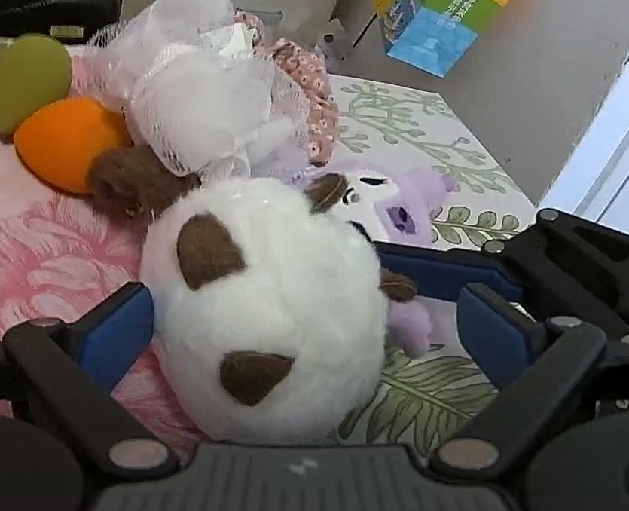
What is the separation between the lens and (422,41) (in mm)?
735

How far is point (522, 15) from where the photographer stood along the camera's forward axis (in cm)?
68.6

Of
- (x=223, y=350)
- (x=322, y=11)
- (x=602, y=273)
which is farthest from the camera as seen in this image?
(x=322, y=11)

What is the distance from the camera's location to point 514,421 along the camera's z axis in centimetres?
7.2

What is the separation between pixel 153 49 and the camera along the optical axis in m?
0.173

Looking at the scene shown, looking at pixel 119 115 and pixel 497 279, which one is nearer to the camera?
pixel 497 279

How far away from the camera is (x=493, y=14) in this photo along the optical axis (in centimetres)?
69.3

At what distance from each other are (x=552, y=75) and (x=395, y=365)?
0.582 meters

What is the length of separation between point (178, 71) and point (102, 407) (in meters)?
0.123

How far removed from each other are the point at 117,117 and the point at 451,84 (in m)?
0.715

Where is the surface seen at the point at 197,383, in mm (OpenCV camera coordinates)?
(-31, 35, 146)

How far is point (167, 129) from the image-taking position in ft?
0.550

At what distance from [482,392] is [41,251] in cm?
18.6

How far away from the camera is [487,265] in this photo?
0.185 meters

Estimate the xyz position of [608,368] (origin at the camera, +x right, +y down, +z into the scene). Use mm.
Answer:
(50, 21, 86)

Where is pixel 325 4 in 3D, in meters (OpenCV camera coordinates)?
(0.024, -0.519, 1.091)

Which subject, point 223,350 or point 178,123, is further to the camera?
point 178,123

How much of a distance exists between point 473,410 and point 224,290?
0.421 feet

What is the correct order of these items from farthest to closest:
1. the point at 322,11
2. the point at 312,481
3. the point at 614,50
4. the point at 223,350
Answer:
1. the point at 322,11
2. the point at 614,50
3. the point at 223,350
4. the point at 312,481

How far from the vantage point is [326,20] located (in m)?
1.124

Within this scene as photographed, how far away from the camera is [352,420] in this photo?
0.200 meters

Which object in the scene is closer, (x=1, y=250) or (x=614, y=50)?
(x=1, y=250)

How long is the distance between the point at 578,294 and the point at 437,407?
0.079 m
